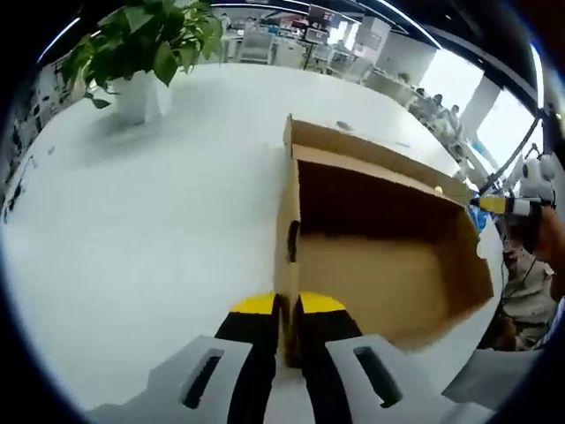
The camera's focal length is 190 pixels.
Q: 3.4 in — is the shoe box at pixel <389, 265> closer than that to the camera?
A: no
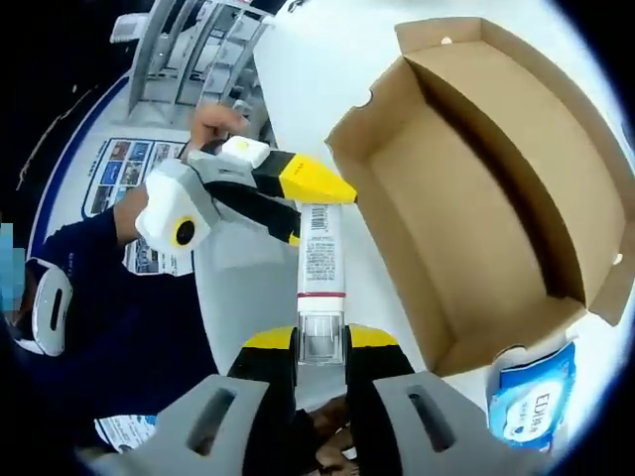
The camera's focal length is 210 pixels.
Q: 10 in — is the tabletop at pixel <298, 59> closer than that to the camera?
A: no
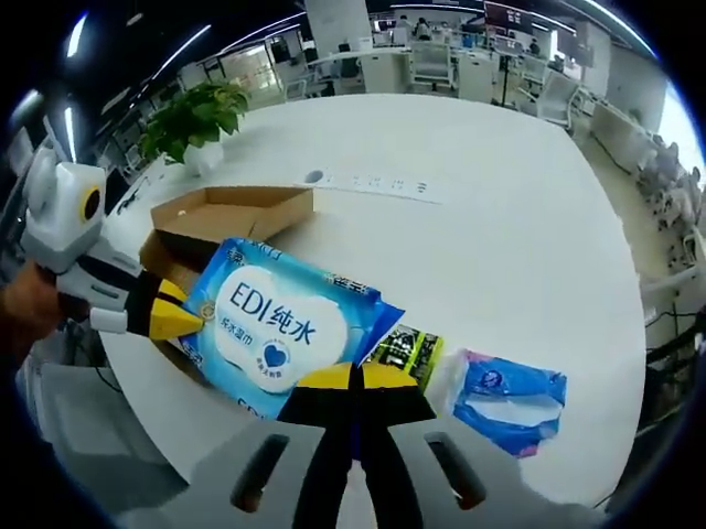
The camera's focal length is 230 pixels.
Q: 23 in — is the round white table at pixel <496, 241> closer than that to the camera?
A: yes
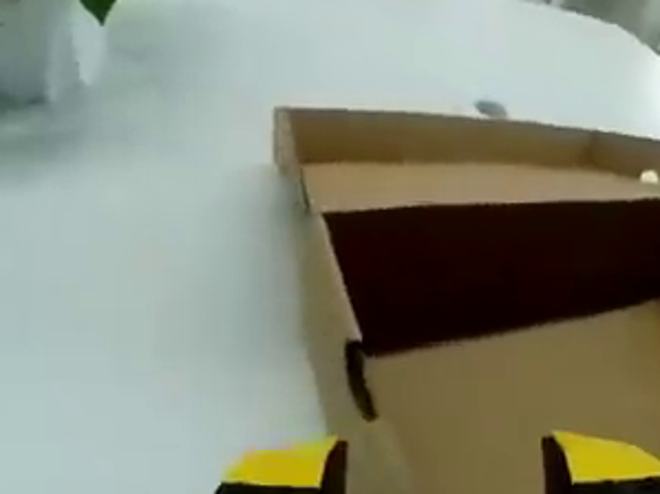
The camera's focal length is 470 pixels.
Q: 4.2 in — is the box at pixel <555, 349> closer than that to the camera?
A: no
